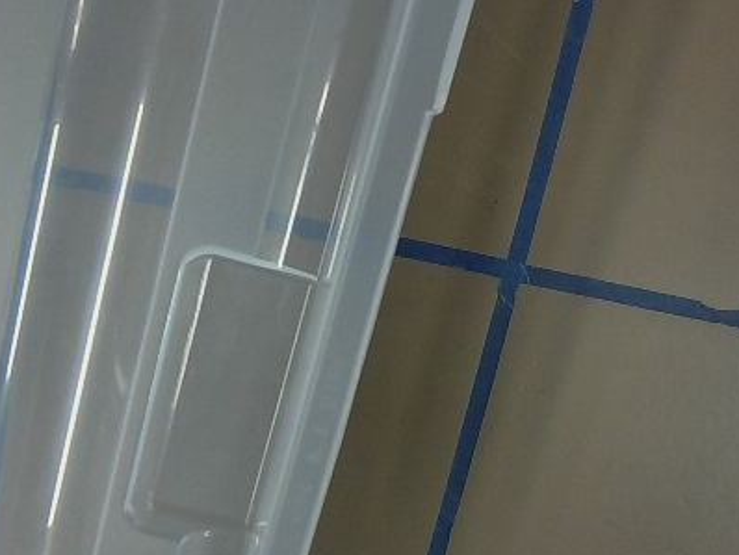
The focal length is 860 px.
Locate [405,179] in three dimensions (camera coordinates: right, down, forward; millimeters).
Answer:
(9, -26, 224)

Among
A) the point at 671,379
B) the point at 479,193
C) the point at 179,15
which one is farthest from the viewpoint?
the point at 671,379

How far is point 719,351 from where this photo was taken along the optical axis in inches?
17.84

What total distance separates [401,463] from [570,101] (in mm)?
208

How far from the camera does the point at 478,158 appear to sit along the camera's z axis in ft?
1.383

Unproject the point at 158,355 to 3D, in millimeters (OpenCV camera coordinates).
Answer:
(-104, 39, 437)

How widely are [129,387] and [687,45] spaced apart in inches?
12.79

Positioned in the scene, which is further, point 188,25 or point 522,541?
point 522,541

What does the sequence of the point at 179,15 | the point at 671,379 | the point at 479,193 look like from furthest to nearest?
the point at 671,379
the point at 479,193
the point at 179,15

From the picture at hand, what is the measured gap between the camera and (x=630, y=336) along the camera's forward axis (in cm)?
44.9

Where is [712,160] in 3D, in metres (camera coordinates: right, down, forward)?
(0.173, -0.059, 0.426)

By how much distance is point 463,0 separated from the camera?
21.4cm

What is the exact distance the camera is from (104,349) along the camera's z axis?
43.9 centimetres

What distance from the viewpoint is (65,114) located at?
0.408 metres

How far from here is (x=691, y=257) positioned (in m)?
0.439

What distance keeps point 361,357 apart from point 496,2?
23.3 cm

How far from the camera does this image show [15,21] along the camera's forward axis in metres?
0.397

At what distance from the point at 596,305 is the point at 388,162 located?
25.2cm

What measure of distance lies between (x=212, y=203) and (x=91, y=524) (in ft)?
0.602

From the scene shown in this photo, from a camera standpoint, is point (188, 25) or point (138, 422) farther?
point (138, 422)

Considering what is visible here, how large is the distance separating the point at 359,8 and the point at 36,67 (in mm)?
149

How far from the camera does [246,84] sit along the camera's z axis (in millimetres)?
408
